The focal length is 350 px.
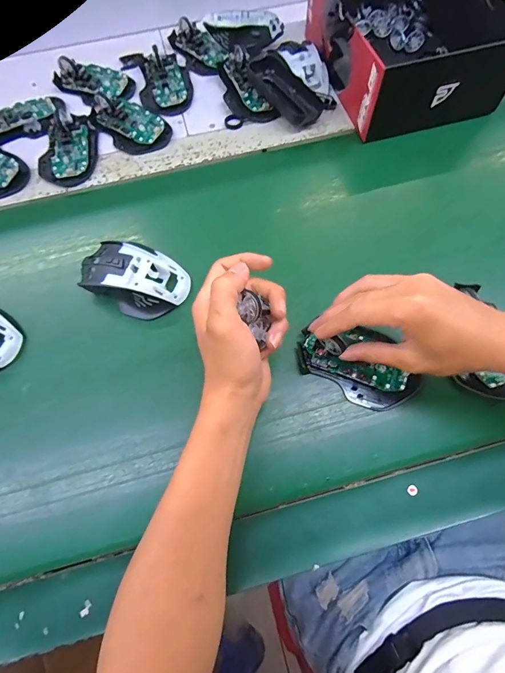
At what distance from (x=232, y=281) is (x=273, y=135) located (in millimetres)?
310

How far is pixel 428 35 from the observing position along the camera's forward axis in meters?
0.513

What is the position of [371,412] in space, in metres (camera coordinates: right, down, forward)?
(0.110, 0.071, 0.328)

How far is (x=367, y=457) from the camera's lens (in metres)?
0.317

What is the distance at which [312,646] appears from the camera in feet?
1.410

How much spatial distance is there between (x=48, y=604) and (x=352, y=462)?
27.4 centimetres

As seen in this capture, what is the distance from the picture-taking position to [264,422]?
0.331 metres

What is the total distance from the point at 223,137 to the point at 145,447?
1.290ft

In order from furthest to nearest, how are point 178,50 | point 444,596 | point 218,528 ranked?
point 178,50 > point 444,596 > point 218,528

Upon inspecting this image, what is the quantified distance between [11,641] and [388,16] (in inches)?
33.13

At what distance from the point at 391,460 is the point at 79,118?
561 mm

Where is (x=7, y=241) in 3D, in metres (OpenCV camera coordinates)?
(-0.285, -0.110, 0.412)

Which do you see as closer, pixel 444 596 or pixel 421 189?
pixel 444 596

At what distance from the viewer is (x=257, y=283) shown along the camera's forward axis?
29.7 centimetres

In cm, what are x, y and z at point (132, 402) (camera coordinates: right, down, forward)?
(-11.6, 6.4, 34.3)

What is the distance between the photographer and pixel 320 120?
1.551ft

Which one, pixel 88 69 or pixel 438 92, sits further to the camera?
pixel 88 69

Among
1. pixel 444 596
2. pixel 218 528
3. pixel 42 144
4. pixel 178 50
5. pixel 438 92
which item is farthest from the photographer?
pixel 178 50

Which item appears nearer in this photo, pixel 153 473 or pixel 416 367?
pixel 416 367

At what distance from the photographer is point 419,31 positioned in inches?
20.17

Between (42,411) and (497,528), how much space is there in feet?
1.688

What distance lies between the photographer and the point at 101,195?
17.12 inches

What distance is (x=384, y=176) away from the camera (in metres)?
0.470
